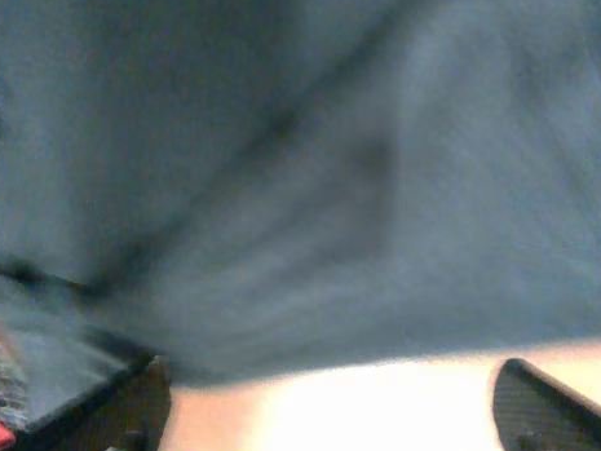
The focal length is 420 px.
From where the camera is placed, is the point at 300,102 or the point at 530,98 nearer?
the point at 530,98

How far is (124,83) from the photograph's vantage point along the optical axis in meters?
0.295

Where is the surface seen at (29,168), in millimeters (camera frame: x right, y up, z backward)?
(-252, 53, -408)

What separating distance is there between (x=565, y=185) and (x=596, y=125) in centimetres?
2.5

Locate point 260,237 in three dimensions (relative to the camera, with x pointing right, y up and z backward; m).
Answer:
(-0.025, -0.007, -0.268)

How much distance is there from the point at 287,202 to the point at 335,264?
4.6cm

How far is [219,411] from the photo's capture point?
358 mm

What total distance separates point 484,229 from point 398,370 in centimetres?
10.1

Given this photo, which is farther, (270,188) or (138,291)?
(138,291)

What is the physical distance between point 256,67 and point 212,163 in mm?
70

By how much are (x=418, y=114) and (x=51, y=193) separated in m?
0.352

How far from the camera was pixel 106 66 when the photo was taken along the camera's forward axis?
300mm

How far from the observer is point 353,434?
277 mm

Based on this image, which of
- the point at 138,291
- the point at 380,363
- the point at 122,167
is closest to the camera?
the point at 380,363

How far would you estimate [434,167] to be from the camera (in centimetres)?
19.1

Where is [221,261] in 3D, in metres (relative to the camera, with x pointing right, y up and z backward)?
(-0.054, -0.025, -0.296)

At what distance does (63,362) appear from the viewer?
1.665 feet

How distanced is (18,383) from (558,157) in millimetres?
700

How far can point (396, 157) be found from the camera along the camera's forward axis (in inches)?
7.89

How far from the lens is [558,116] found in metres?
0.157

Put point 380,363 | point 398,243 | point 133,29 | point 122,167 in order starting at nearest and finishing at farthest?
point 398,243 → point 380,363 → point 133,29 → point 122,167

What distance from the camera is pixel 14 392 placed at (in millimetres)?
593

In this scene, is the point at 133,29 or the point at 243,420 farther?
the point at 243,420
